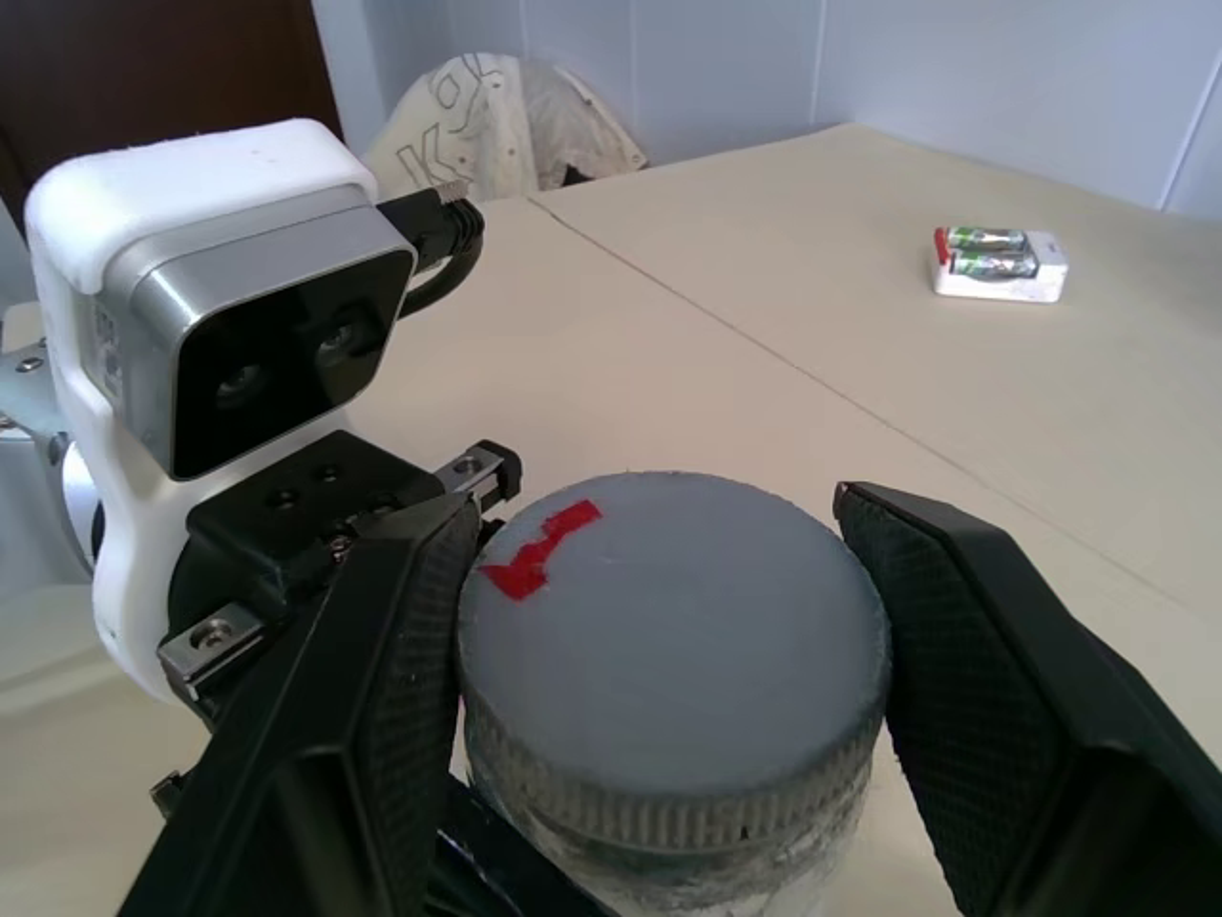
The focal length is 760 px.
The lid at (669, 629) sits 8.1 centimeters from the camera.
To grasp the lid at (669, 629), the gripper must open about 4.4 centimeters.
